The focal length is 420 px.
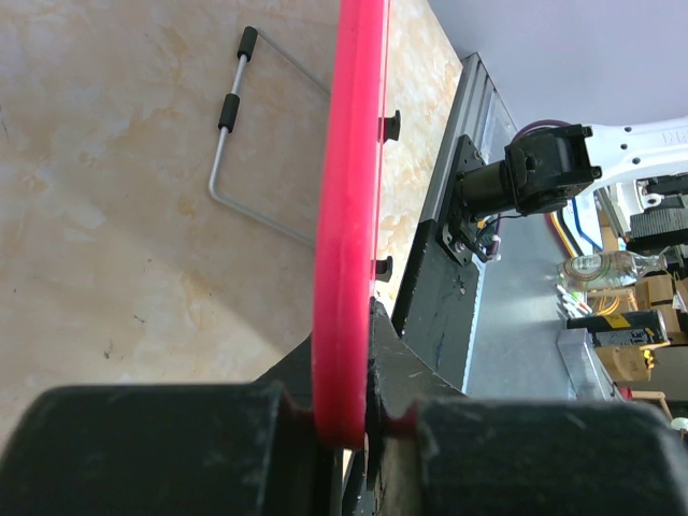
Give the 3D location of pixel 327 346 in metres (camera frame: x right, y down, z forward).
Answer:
(-0.003, 0.012, 0.056)

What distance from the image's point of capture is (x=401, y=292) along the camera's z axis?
41.5 cm

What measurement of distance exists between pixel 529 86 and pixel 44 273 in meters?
0.786

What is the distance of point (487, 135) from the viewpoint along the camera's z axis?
26.49 inches

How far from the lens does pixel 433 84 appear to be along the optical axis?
0.565 meters

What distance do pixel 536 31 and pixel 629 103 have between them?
0.230 meters

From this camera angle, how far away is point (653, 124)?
427mm

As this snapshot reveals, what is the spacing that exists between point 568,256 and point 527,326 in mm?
339

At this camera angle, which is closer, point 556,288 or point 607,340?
point 607,340

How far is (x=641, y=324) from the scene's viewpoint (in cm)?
69.2

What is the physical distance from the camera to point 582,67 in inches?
27.47

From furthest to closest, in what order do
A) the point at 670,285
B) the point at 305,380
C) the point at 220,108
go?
the point at 670,285 → the point at 220,108 → the point at 305,380

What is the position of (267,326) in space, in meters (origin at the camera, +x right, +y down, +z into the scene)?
(-0.056, 0.046, 0.287)

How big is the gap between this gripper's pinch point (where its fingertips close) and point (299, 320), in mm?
166

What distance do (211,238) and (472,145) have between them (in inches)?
17.51

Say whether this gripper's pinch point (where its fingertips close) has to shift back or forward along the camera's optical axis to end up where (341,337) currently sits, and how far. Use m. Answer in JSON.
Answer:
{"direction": "back", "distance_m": 0.094}

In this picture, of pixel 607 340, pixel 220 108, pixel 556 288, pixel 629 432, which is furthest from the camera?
pixel 556 288

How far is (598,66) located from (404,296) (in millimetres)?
578

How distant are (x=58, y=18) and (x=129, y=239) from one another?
0.406 ft

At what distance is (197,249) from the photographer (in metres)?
0.260

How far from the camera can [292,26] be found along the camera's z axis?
368 millimetres

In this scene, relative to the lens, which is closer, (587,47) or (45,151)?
(45,151)

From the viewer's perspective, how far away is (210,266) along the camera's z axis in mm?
264

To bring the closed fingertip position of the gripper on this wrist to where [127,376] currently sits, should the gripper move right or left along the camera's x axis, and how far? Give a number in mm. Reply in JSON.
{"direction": "left", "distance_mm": 116}

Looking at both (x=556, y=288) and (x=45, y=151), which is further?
(x=556, y=288)

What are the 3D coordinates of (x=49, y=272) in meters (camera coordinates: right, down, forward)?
(-0.144, 0.007, 0.199)

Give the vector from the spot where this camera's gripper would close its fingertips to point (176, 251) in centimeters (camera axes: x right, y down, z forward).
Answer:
(-10.4, -2.4, 10.0)
